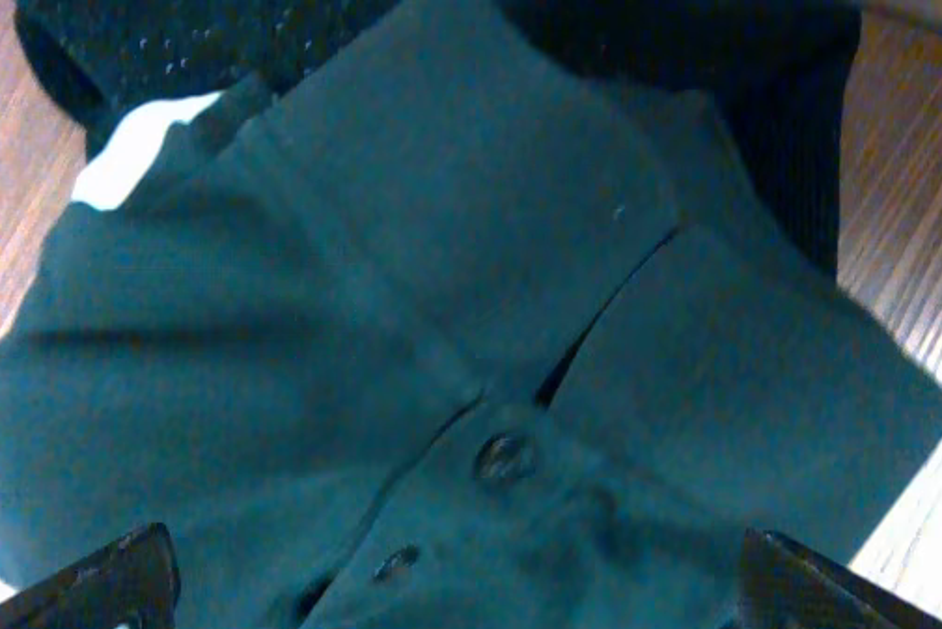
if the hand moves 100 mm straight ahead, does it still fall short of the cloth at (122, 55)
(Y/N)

Y

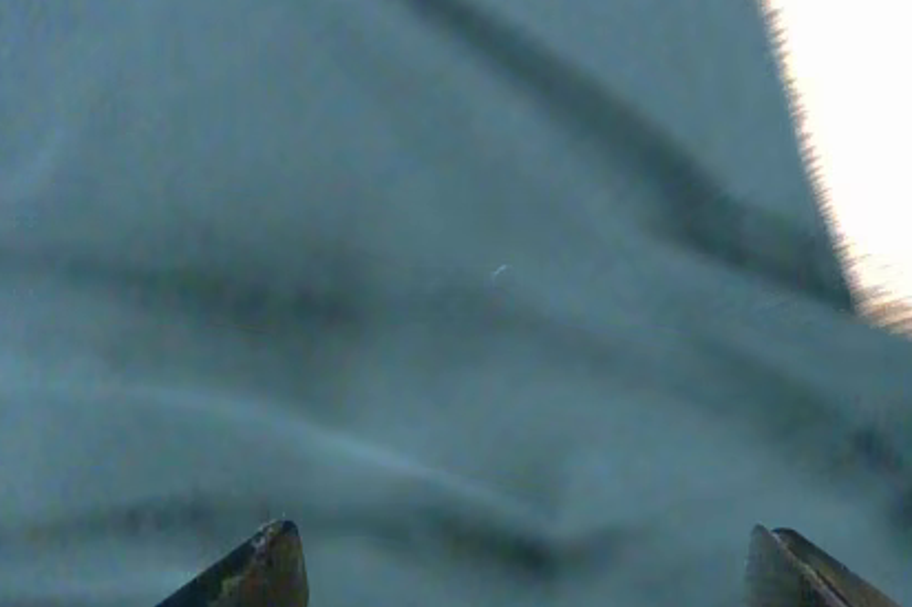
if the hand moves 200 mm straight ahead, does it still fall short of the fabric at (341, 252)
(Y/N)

N

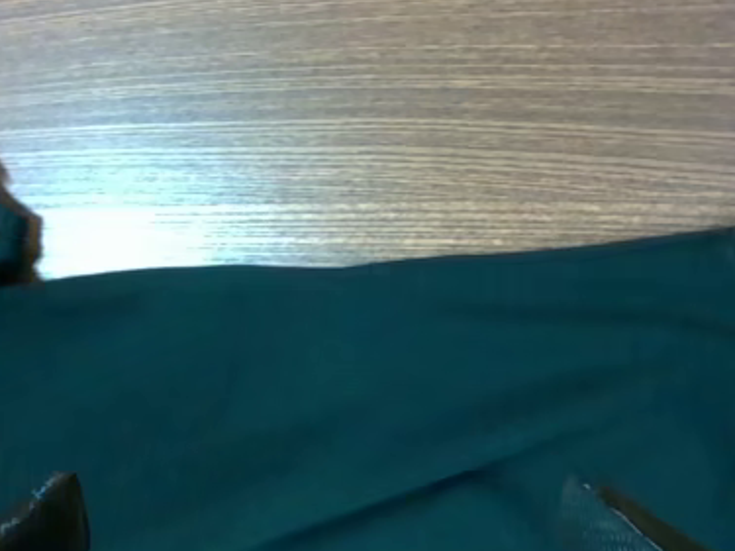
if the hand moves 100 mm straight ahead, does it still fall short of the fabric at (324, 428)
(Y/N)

Y

